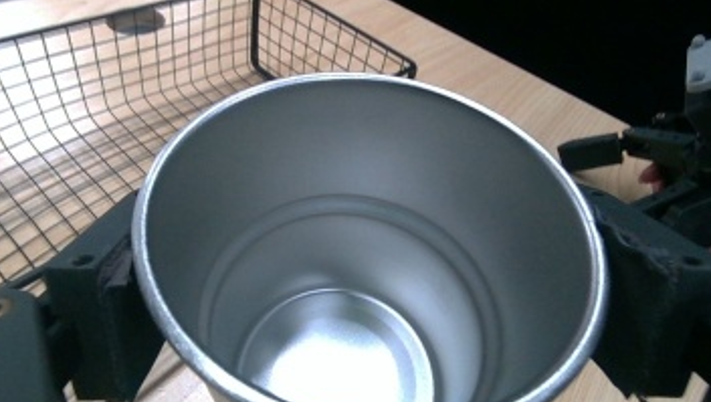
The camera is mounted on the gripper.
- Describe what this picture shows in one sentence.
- A gripper holds an open, empty metal cup over a light wooden surface, with a black wire basket behind it and another dark gripper off to the right.
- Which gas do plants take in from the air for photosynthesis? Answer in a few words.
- Carbon dioxide
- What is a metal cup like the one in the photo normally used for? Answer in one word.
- Drinking
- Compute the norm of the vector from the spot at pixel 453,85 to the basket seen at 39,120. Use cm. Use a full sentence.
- As the crow flies, the spot at pixel 453,85 to the basket seen at 39,120 is 33.0 cm.
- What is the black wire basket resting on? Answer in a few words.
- A wooden surface
